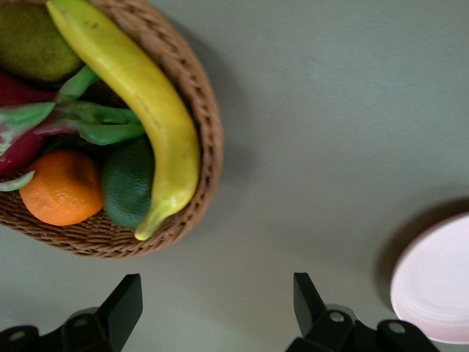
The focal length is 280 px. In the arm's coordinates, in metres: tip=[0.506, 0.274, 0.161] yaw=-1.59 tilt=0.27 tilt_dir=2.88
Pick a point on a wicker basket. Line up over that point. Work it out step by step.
Wicker basket: pixel (95, 237)
Going straight down, the gripper lands at: (234, 176)
Gap right in the picture ≈ -0.140 m
Gap up in the picture ≈ -0.047 m
Picture right, in the arm's axes = (cos(yaw), sin(yaw)) = (cos(-1.59), sin(-1.59)) = (-0.019, -1.000)
Picture up, in the arm's axes = (-sin(yaw), cos(yaw)) = (1.000, -0.019)
Move = gap right × picture right + gap up × picture up = -0.140 × (-0.019, -1.000) + (-0.047) × (1.000, -0.019) = (-0.044, 0.141) m
Goal = tip + move = (0.506, 0.274) + (-0.044, 0.141) = (0.462, 0.415) m
Distance to move = √((-0.044)² + 0.141²) = 0.148 m
Lined up to begin with (within 0.02 m)? 0.148 ≥ 0.02, so no
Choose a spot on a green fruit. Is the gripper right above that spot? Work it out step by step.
Green fruit: pixel (129, 168)
Going straight down, the gripper lands at: (234, 176)
Gap right in the picture ≈ -0.085 m
Gap up in the picture ≈ 0.035 m
Picture right, in the arm's axes = (cos(yaw), sin(yaw)) = (cos(-1.59), sin(-1.59)) = (-0.019, -1.000)
Picture up, in the arm's axes = (-sin(yaw), cos(yaw)) = (1.000, -0.019)
Move = gap right × picture right + gap up × picture up = -0.085 × (-0.019, -1.000) + 0.035 × (1.000, -0.019) = (0.037, 0.084) m
Goal = tip + move = (0.506, 0.274) + (0.037, 0.084) = (0.543, 0.358) m
Distance to move = √(0.037² + 0.084²) = 0.092 m
Lined up (within 0.02 m)? 0.092 ≥ 0.02, so no
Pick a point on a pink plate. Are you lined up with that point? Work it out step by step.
Pink plate: pixel (430, 276)
Going straight down, the gripper lands at: (234, 176)
Gap right in the picture ≈ 0.241 m
Gap up in the picture ≈ -0.130 m
Picture right, in the arm's axes = (cos(yaw), sin(yaw)) = (cos(-1.59), sin(-1.59)) = (-0.019, -1.000)
Picture up, in the arm's axes = (-sin(yaw), cos(yaw)) = (1.000, -0.019)
Move = gap right × picture right + gap up × picture up = 0.241 × (-0.019, -1.000) + (-0.130) × (1.000, -0.019) = (-0.135, -0.239) m
Goal = tip + move = (0.506, 0.274) + (-0.135, -0.239) = (0.371, 0.035) m
Distance to move = √((-0.135)² + (-0.239)²) = 0.274 m
Lined up (within 0.02 m)? 0.274 ≥ 0.02, so no
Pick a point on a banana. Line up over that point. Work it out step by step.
Banana: pixel (105, 48)
Going straight down, the gripper lands at: (234, 176)
Gap right in the picture ≈ -0.090 m
Gap up in the picture ≈ 0.129 m
Picture right, in the arm's axes = (cos(yaw), sin(yaw)) = (cos(-1.59), sin(-1.59)) = (-0.019, -1.000)
Picture up, in the arm's axes = (-sin(yaw), cos(yaw)) = (1.000, -0.019)
Move = gap right × picture right + gap up × picture up = -0.090 × (-0.019, -1.000) + 0.129 × (1.000, -0.019) = (0.131, 0.088) m
Goal = tip + move = (0.506, 0.274) + (0.131, 0.088) = (0.637, 0.362) m
Distance to move = √(0.131² + 0.088²) = 0.158 m
Lined up to begin with (within 0.02 m)? 0.158 ≥ 0.02, so no
